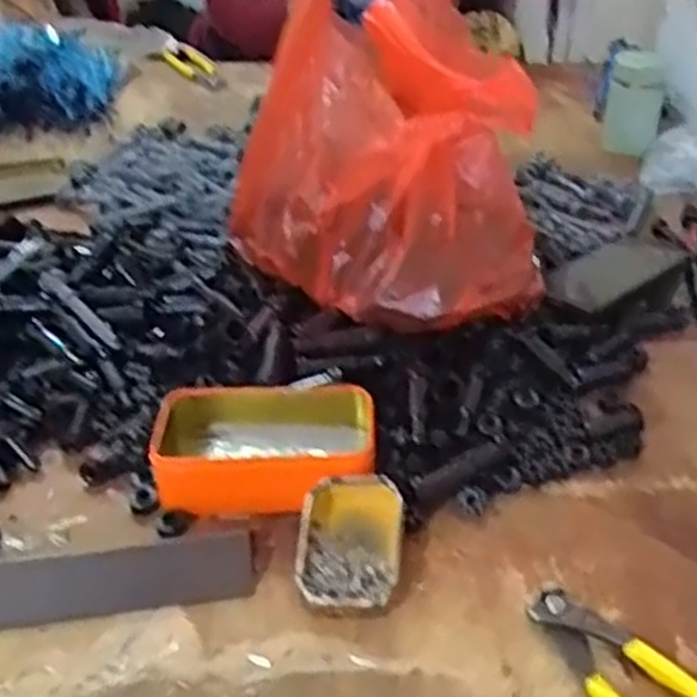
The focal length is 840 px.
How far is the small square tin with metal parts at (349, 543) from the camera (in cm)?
52.7
